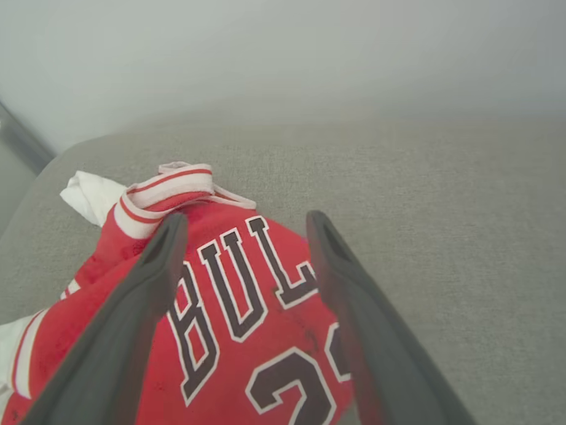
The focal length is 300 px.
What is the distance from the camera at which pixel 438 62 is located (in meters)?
0.445

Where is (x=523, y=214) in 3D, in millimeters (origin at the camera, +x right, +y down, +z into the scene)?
(194, 2, 253)

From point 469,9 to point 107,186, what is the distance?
1.566 ft

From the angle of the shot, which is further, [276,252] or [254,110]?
[254,110]

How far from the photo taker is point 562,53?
0.436 meters

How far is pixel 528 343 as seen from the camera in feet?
0.650

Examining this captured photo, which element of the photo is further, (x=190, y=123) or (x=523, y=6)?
(x=190, y=123)

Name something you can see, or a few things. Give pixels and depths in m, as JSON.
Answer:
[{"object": "garment", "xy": [238, 296], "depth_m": 0.175}, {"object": "grey metal rail", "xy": [10, 133], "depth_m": 0.492}]

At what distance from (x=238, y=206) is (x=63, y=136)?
1.778 feet

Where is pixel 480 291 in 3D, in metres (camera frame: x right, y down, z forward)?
(0.135, 0.054, 0.216)

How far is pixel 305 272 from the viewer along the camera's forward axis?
0.611 feet

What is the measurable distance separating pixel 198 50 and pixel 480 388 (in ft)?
1.562

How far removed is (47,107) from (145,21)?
26.7cm

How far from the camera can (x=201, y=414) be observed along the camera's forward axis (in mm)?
158

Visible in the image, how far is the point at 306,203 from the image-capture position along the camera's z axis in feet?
0.848

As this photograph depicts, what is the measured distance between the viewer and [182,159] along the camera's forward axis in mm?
296

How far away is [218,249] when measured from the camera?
7.43 inches

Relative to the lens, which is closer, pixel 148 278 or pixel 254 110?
pixel 148 278
